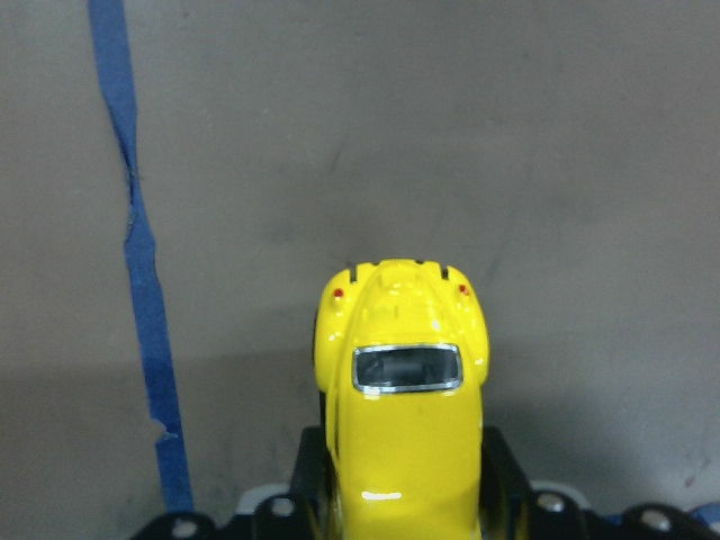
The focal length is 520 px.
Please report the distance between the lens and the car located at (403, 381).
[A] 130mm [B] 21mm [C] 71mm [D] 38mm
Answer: A
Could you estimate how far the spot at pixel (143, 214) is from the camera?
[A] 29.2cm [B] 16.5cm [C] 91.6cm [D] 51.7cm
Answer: B
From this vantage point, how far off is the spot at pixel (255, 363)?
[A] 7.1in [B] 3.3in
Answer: A
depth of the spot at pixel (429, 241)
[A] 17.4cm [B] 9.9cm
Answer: A
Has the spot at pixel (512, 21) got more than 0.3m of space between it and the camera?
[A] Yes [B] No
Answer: B
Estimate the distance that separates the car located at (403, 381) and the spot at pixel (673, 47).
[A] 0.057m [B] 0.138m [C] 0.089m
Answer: B
